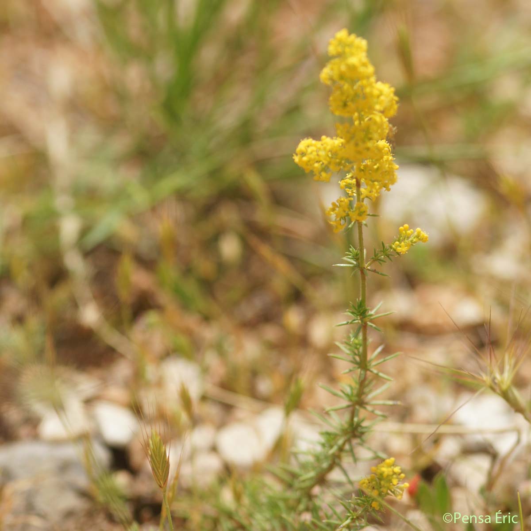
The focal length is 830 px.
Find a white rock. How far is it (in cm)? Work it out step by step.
Pixel: (433, 202)
Opposite edges: (382, 194), (483, 212)
Size in the image = √((483 - 382)² + (212 - 194)²) = 103 px
Actual size ≈ 5.9 cm
Depth = focal length · actual size / size in the image = 830 · 5.9 / 103 = 47.5 cm
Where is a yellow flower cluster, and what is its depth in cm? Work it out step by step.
Pixel: (355, 132)
Opposite edges: (347, 225), (355, 35)
Size in the image = √((355 - 347)² + (225 - 35)²) = 190 px
Actual size ≈ 5.3 cm
Depth = focal length · actual size / size in the image = 830 · 5.3 / 190 = 23.2 cm
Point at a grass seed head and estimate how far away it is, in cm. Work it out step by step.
Pixel: (158, 459)
Opposite edges: (153, 430), (163, 488)
Size in the image = √((163 - 153)² + (488 - 430)²) = 59 px
Actual size ≈ 1.8 cm
Depth = focal length · actual size / size in the image = 830 · 1.8 / 59 = 25.3 cm
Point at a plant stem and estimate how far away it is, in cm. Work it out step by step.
Pixel: (362, 292)
Opposite edges: (357, 178), (362, 395)
Size in the image = √((362 - 357)² + (395 - 178)²) = 217 px
Actual size ≈ 6.6 cm
Depth = focal length · actual size / size in the image = 830 · 6.6 / 217 = 25.2 cm
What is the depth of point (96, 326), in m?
0.406
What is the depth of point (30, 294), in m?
0.420
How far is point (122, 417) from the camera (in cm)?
36.6
